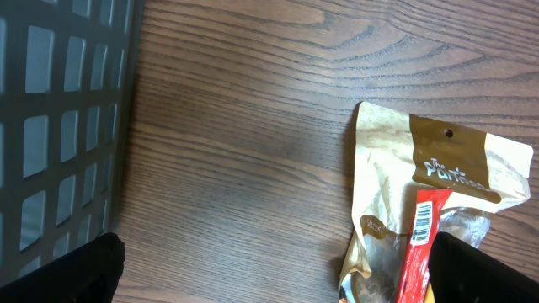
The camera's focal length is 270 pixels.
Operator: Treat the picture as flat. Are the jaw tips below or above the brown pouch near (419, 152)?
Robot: below
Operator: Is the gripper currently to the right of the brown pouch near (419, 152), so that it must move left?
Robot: nope
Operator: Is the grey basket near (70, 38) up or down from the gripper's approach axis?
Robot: up
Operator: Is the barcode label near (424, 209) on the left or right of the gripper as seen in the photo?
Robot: right
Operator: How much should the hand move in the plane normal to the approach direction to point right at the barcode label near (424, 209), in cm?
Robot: 11.2 centimeters right, then 5.2 centimeters down
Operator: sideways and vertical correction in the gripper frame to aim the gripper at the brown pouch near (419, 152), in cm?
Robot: 11.6 centimeters right, then 2.1 centimeters down
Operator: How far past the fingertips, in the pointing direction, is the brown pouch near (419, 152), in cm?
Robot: roughly 11.9 centimeters
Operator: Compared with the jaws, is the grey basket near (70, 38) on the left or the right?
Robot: left
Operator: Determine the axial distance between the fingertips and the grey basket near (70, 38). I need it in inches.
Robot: roughly 3.2 inches
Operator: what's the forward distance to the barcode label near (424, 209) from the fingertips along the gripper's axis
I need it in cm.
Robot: roughly 8.8 centimeters
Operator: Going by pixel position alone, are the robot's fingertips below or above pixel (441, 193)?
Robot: below
